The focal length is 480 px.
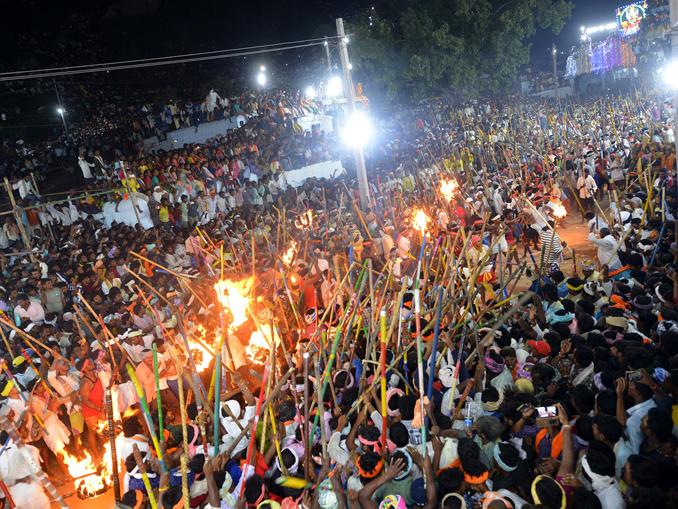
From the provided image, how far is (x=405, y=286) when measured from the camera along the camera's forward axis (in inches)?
172

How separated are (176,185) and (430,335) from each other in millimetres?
8821

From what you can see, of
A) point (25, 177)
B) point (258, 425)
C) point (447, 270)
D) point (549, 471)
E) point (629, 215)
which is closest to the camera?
point (549, 471)

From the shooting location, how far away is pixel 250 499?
10.7 ft

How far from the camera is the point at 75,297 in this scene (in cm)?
771

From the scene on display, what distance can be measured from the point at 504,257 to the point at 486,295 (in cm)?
133

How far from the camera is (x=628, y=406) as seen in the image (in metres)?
3.31

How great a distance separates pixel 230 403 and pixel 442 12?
25.4 metres

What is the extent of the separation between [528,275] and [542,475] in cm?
504

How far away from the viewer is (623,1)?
47.1 metres

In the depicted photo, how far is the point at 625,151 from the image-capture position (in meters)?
13.7

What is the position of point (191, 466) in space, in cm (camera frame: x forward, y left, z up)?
(358, 109, -157)

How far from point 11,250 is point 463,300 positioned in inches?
356

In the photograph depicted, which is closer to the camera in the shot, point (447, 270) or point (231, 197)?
point (447, 270)

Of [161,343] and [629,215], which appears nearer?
[161,343]

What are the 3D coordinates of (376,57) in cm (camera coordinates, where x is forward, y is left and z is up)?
(2452, -188, 996)

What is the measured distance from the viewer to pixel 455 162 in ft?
48.2

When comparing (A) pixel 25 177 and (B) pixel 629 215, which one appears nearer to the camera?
(B) pixel 629 215

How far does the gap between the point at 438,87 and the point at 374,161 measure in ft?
33.4

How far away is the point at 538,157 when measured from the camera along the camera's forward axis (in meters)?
14.0

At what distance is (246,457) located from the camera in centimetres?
374

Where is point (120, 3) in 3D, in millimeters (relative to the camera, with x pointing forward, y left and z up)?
(25875, 11717, 13410)

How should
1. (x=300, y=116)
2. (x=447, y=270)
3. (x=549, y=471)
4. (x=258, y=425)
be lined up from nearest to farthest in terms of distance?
(x=549, y=471), (x=258, y=425), (x=447, y=270), (x=300, y=116)
